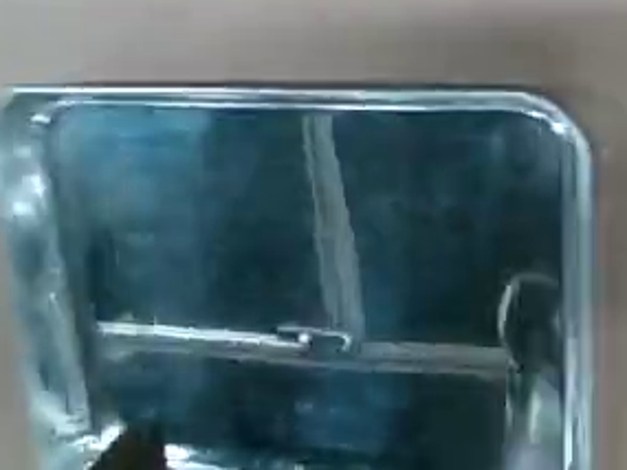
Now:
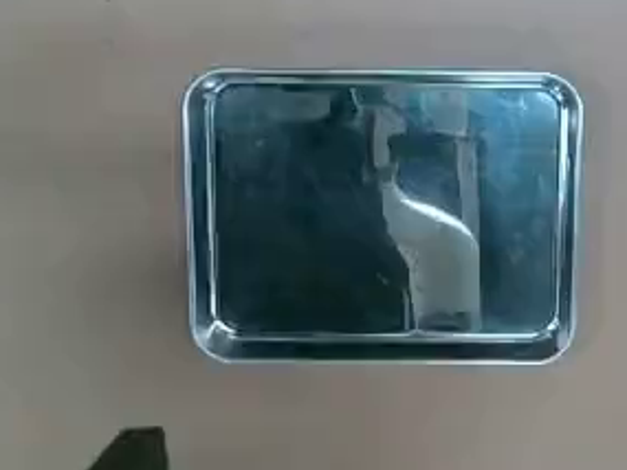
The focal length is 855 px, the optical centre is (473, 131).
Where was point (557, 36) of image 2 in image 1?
[556, 17]
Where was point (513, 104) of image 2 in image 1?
[483, 139]
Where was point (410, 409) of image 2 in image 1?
out of view
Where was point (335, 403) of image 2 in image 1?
out of view
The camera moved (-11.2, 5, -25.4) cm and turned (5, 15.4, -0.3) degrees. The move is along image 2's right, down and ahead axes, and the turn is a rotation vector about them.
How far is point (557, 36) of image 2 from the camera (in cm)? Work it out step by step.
Same point in image 1: (556, 17)
Lens distortion: small
Corrected for the turn = (556, 17) rotated by (-5, -15.4, 0.3) degrees = (325, 92)
Parallax in x = 325 - 557 = -232 px
Pixels from centre = 325 - 473 = -148 px
Depth = (focal length * move right - pixels from centre * move ahead) / parallax = (855 * (-11.2) - (-148) * (-25.4)) / (-232) = (-9576 - 3759.2) / (-232) = -13335.2 / (-232) = 57.5 cm
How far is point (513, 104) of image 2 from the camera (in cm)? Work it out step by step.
Same point in image 1: (483, 139)
Lens distortion: small
Corrected for the turn = (483, 139) rotated by (-5, -15.4, 0.3) degrees = (247, 215)
Parallax in x = 247 - 513 = -266 px
Pixels from centre = 247 - 473 = -226 px
Depth = (focal length * move right - pixels from centre * move ahead) / parallax = (855 * (-11.2) - (-226) * (-25.4)) / (-266) = (-9576 - 5740.4) / (-266) = -15316.4 / (-266) = 57.6 cm
